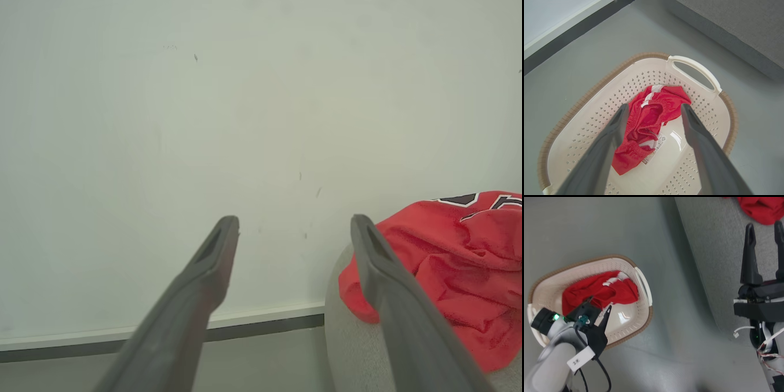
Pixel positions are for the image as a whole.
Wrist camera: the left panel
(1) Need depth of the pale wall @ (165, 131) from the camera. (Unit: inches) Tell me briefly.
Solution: From the viewpoint of this photo, the pale wall @ (165, 131) is 19.6 in away.
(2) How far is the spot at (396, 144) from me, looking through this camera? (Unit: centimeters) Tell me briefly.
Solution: The camera is separated from the spot at (396, 144) by 48.4 cm.
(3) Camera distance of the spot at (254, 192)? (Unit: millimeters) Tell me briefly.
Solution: Relative to the camera, the spot at (254, 192) sits at a depth of 528 mm.
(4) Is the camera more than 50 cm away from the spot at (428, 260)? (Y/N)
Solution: N.
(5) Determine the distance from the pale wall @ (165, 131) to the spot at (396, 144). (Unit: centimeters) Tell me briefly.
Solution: The distance separating the pale wall @ (165, 131) and the spot at (396, 144) is roughly 39.5 cm.
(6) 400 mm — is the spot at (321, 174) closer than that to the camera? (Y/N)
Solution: N.
